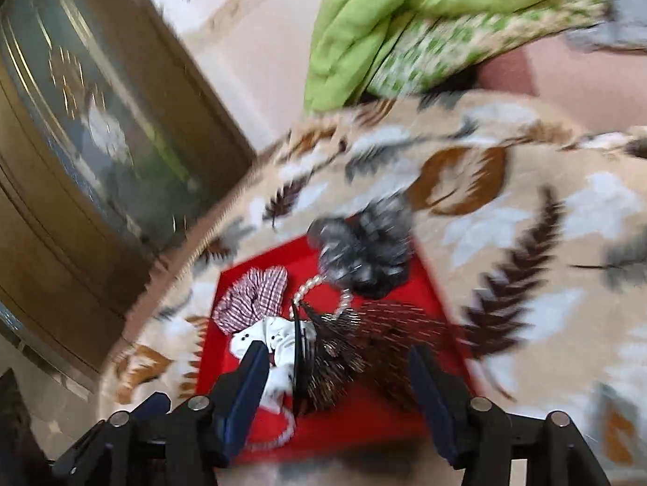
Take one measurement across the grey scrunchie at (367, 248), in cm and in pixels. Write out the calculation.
Actual size ≈ 8.7 cm
Edges: (319, 268), (411, 237)
Size in the image = √((411 − 319)² + (268 − 237)²) = 97 px
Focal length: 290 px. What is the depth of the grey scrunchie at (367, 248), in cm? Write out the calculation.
Depth = focal length × actual size / size in the image = 290 × 8.7 / 97 = 26.0 cm
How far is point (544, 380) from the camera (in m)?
0.15
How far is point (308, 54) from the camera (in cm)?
68.0
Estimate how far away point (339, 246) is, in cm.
26.0
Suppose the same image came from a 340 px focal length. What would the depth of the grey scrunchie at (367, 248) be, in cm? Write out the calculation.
Depth = focal length × actual size / size in the image = 340 × 8.7 / 97 = 30.5 cm
